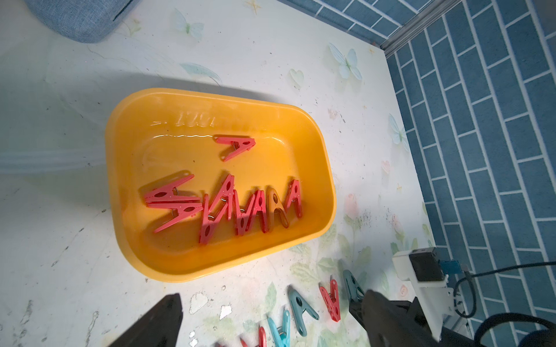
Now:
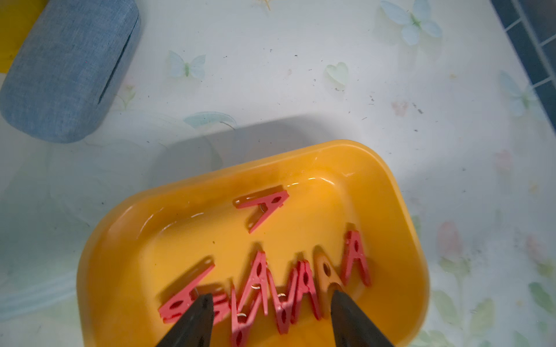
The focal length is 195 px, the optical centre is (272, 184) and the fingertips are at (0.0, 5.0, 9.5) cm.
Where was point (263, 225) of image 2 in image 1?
[233, 159]
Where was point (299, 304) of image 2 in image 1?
[253, 218]
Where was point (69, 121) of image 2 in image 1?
[89, 22]
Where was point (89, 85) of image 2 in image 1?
[112, 2]
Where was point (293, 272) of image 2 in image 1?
[252, 196]
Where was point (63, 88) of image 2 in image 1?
out of view
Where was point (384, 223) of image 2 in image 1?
[315, 177]
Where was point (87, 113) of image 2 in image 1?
[104, 23]
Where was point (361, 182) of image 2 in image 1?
[304, 146]
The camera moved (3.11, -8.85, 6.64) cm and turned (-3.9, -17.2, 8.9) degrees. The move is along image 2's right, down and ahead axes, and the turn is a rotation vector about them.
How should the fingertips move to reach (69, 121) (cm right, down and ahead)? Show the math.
Same point in image 1: (89, 22)
Lens distortion: small
Without the rotation = (89, 22) rotated by (3.9, 17.2, -8.9) degrees = (153, 58)
Shift in x = 153 - 69 = 84 px
Pixels from centre = 153 - 272 = -119 px
Depth = (focal length * move right - pixels from centre * move ahead) / shift = (195 * 3.11 - (-119) * 6.64) / 84 = (606.45 - (-790.16)) / 84 = 1396.61 / 84 = 16.6 cm
Right of the camera ≈ -17.3 cm
Down from the camera ≈ -5.1 cm
From the fingertips = (right, down, depth) - fingertips = (-17.3, -5.1, 16.6) - (0.0, 5.0, 9.5) = (-17.3, -10.1, 7.1) cm
Between the fingers? no
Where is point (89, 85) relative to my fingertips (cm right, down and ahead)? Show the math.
Same point in image 1: (112, 2)
Lens distortion: small
Without the rotation = (112, 2) rotated by (3.9, 17.2, -8.9) degrees = (165, 34)
Shift in x = 165 - 89 = 76 px
Pixels from centre = 165 - 272 = -107 px
Depth = (focal length * move right - pixels from centre * move ahead) / shift = (195 * 3.11 - (-107) * 6.64) / 76 = (606.45 - (-710.48)) / 76 = 1316.93 / 76 = 17.3 cm
Right of the camera ≈ -16.2 cm
Down from the camera ≈ -8.4 cm
From the fingertips = (right, down, depth) - fingertips = (-16.2, -8.4, 17.3) - (0.0, 5.0, 9.5) = (-16.2, -13.4, 7.8) cm
Between the fingers? no
